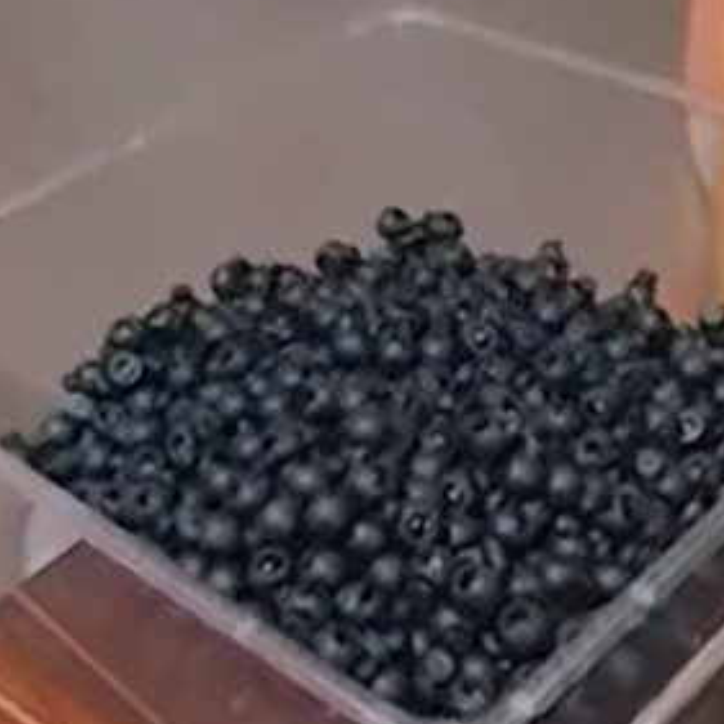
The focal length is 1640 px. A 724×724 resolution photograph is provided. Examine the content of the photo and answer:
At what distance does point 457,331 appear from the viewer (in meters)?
0.615

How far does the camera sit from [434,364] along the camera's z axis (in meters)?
0.591

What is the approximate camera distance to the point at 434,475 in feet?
1.724

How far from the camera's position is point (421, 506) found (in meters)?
0.506

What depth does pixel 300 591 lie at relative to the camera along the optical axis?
49.6cm

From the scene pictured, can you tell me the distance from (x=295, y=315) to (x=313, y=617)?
17.6 cm

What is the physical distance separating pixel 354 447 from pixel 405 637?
6.3 cm

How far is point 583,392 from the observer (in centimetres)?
58.6

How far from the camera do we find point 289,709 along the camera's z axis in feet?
1.580

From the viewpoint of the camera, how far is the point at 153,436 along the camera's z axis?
1.900 feet

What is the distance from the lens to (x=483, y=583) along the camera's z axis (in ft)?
1.585

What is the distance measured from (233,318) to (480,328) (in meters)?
0.096

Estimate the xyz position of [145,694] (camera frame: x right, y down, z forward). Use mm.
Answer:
(-66, 102, 509)

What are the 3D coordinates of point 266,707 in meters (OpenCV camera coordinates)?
(-0.028, 0.100, 0.484)

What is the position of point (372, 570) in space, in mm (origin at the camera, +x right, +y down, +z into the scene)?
(3, 63, 498)

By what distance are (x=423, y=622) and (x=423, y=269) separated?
0.688ft

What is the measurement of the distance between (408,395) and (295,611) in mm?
104
